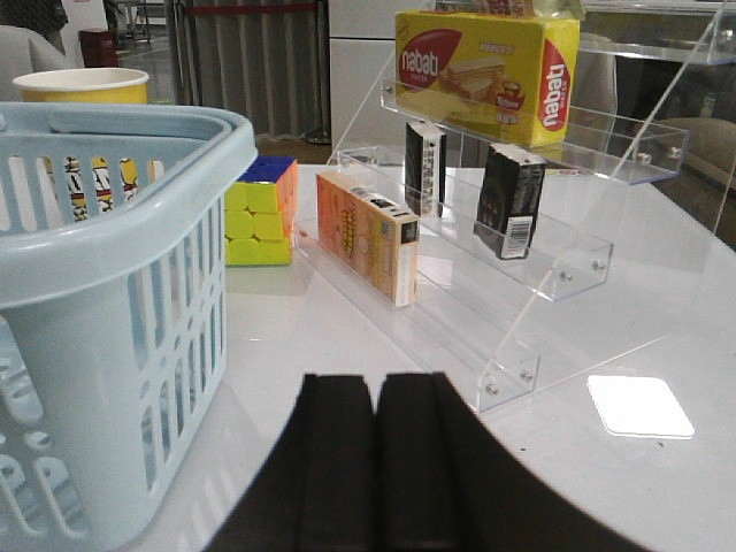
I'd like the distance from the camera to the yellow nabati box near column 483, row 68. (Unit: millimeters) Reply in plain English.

From where the picture was taken, the yellow nabati box near column 483, row 68 is about 463 mm away.

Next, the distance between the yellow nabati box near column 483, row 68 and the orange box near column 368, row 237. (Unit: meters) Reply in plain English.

The distance from the yellow nabati box near column 483, row 68 to the orange box near column 368, row 237 is 0.171 m.

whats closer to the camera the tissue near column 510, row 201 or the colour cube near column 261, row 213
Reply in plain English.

Between the tissue near column 510, row 201 and the colour cube near column 261, row 213, the lens is nearest to the tissue.

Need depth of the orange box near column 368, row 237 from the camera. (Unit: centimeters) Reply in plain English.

Looking through the camera, the orange box near column 368, row 237 is about 51.1 cm away.

